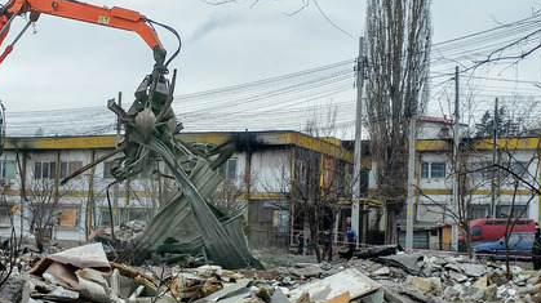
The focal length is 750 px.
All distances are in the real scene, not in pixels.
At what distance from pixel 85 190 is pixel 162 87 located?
24.0 m

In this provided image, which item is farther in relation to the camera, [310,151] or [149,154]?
[310,151]

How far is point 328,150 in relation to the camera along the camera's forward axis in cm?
3164

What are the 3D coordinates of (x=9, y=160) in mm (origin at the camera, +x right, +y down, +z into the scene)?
(-5830, 169, 16142)

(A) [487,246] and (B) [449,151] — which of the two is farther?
(A) [487,246]

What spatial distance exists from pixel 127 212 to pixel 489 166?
82.9ft

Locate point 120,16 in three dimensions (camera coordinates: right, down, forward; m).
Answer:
(-2.62, -2.37, 13.04)

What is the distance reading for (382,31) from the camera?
3538cm

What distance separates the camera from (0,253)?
26.9ft

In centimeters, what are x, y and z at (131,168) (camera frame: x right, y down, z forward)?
(-211, 25, 1117)

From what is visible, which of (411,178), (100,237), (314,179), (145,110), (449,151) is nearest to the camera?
(145,110)

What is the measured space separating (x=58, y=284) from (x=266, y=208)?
917 inches

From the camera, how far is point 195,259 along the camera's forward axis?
1139 centimetres

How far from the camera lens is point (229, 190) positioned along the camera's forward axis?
2361 cm

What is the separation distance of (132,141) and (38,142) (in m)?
25.7

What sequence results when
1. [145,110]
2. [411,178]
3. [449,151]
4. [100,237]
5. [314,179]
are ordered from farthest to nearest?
[411,178] → [314,179] → [449,151] → [100,237] → [145,110]

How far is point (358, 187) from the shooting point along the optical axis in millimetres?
24960

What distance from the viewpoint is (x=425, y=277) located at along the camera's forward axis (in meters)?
13.9

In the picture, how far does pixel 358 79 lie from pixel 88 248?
19629 millimetres

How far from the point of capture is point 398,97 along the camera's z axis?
33.5m

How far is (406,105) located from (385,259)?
1749 centimetres

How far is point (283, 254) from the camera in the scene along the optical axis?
763 inches

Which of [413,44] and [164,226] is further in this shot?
[413,44]
